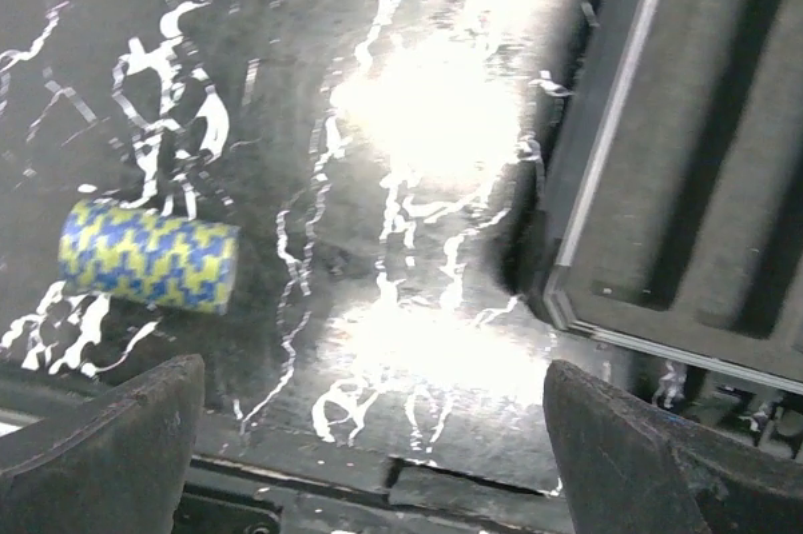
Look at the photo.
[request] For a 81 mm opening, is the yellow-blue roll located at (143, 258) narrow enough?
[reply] Yes.
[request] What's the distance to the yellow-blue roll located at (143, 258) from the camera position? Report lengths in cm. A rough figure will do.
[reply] Somewhere near 23 cm.
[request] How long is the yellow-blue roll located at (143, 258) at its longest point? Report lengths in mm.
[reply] Maybe 69 mm.
